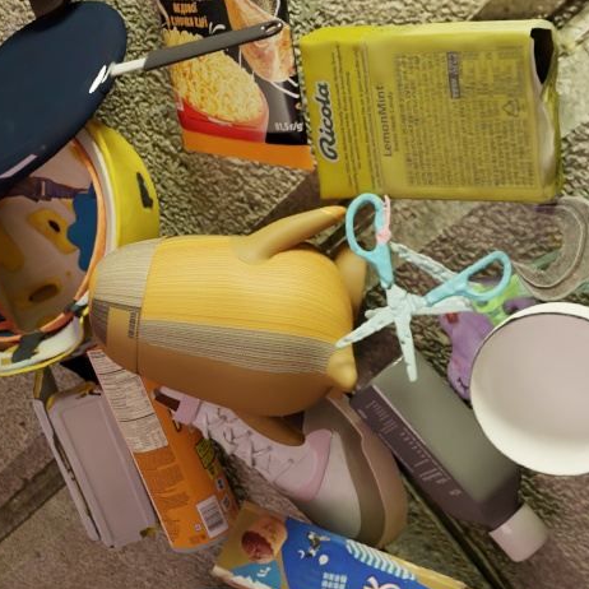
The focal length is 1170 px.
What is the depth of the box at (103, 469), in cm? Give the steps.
Edge pixels: (49, 369), (126, 545)
Physical size parallel to the image plane ≈ 19.2 cm
Size in pixels = √((126 - 49)² + (545 - 369)²) = 192 px
Depth = focal length · physical size / size in pixels = 1170 · 19.2 / 192 = 117.0 cm
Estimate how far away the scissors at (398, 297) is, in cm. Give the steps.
Edge pixels: (345, 212), (508, 286)
Physical size parallel to the image plane ≈ 12.3 cm
Size in pixels = √((508 - 345)² + (286 - 212)²) = 179 px
Depth = focal length · physical size / size in pixels = 1170 · 12.3 / 179 = 80.4 cm
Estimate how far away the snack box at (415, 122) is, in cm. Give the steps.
Edge pixels: (304, 104), (558, 104)
Physical size parallel to the image plane ≈ 17.3 cm
Size in pixels = 558 - 304 = 254 px
Depth = focal length · physical size / size in pixels = 1170 · 17.3 / 254 = 79.7 cm
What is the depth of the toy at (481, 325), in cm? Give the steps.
Edge pixels: (518, 275), (447, 375)
Physical size parallel to the image plane ≈ 8.9 cm
Size in pixels = √((518 - 447)² + (375 - 275)²) = 123 px
Depth = focal length · physical size / size in pixels = 1170 · 8.9 / 123 = 84.7 cm
